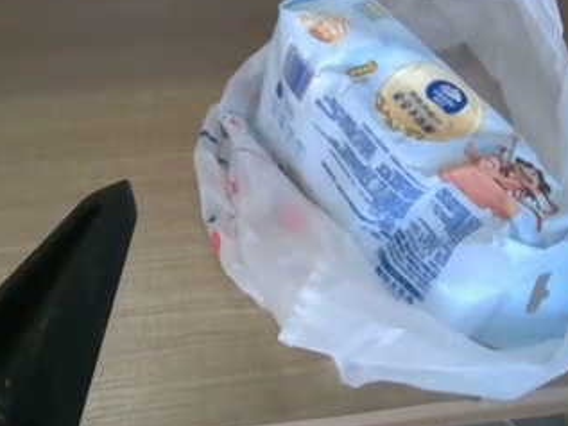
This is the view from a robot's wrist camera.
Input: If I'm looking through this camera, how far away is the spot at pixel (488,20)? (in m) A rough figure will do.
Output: 0.42 m
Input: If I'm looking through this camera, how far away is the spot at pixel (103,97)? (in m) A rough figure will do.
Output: 0.45 m
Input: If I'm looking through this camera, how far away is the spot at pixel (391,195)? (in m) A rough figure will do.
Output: 0.30 m
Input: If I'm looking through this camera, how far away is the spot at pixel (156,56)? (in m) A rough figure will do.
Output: 0.47 m
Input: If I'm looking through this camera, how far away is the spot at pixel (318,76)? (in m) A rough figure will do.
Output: 0.32 m
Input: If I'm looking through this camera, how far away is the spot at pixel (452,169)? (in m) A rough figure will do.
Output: 0.28 m
